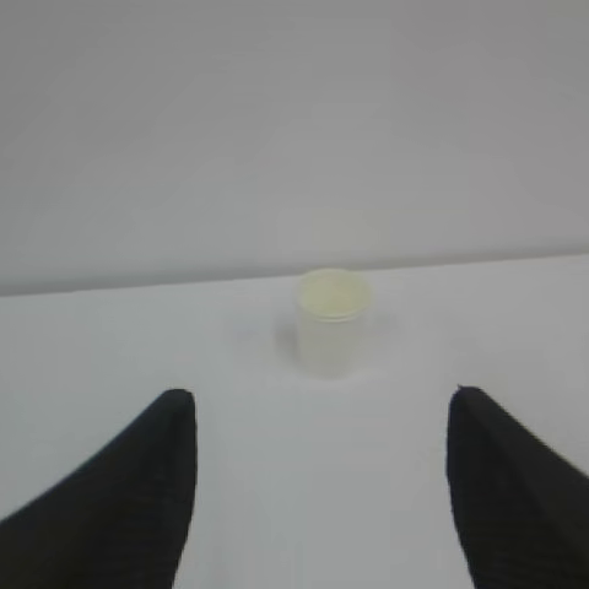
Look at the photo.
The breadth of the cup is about 59 millimetres.
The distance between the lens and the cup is 561 millimetres.
